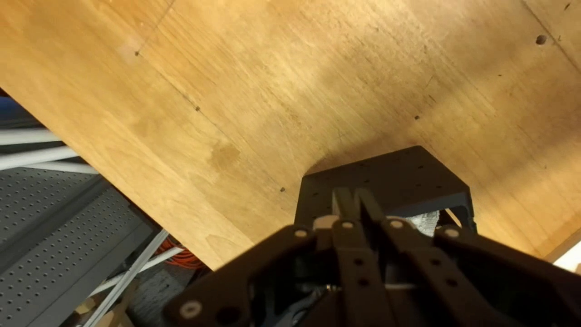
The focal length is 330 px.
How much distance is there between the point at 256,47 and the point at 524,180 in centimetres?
32.4

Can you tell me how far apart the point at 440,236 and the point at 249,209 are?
306 mm

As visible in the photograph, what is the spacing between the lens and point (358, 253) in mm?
102

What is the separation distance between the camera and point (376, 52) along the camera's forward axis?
1.118 feet

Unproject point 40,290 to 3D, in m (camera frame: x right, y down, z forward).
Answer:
(-0.634, 0.316, 0.839)

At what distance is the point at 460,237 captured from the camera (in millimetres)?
118

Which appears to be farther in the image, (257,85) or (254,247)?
(257,85)

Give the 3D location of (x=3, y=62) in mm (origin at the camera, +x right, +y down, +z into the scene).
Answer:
(-329, -118, 381)

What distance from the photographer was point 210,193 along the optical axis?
0.41 m

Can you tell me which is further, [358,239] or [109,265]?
[109,265]

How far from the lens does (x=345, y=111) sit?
361mm

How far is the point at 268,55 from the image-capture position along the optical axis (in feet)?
1.15

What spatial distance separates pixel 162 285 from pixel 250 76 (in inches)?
56.20

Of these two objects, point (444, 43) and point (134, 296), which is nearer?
point (444, 43)

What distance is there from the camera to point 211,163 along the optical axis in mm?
393

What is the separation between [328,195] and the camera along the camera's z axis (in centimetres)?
29.7

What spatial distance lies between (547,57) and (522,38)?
3.2 centimetres
